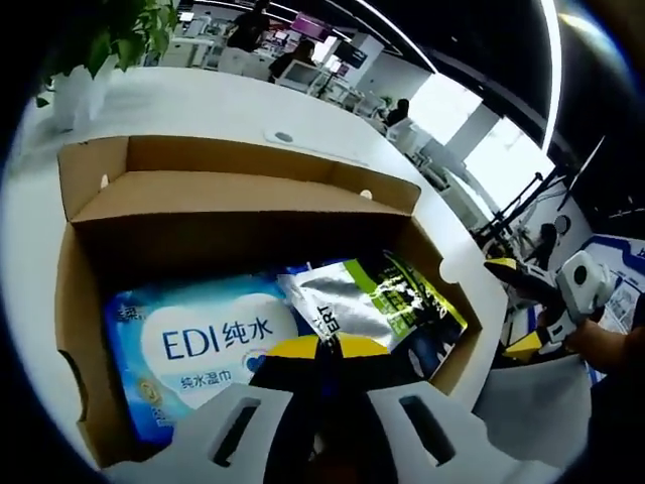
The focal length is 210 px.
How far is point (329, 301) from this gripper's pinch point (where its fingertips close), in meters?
0.014

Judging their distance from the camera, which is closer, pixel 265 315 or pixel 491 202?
pixel 265 315

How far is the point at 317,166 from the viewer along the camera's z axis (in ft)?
0.987

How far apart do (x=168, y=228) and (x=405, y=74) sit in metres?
6.954

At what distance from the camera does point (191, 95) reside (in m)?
0.347

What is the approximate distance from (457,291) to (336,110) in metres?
0.935

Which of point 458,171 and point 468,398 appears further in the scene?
point 458,171

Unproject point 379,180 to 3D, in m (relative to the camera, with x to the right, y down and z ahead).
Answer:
(0.065, -0.077, 0.266)

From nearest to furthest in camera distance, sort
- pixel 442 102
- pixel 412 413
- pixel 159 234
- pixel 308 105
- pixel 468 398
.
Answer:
pixel 412 413, pixel 159 234, pixel 468 398, pixel 308 105, pixel 442 102

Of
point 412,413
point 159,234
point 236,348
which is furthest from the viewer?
point 236,348

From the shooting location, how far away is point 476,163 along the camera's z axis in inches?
149.56

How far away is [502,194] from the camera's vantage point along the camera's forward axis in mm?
3428

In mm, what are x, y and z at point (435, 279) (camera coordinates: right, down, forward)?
(112, 42, 202)

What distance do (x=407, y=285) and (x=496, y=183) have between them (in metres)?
5.060

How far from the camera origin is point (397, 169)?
669mm

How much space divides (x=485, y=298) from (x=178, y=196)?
24.70 inches

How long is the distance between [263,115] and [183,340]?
1.633 ft

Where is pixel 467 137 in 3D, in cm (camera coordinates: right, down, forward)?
(322.9, -241.3, 382.0)

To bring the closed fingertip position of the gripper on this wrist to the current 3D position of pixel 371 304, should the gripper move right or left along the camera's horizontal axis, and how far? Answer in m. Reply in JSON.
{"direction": "right", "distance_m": 0.033}

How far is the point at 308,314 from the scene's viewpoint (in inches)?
4.74

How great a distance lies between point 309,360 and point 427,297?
14.5 cm

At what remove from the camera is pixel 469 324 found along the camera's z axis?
0.561 feet

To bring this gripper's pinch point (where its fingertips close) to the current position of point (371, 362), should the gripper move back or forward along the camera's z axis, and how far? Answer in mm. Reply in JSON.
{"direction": "back", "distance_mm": 49}

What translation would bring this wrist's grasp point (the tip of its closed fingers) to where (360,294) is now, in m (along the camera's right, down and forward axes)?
(0.025, -0.011, 0.026)

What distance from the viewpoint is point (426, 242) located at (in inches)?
8.29

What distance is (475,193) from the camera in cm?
265.3

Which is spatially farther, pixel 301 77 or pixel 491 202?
pixel 491 202
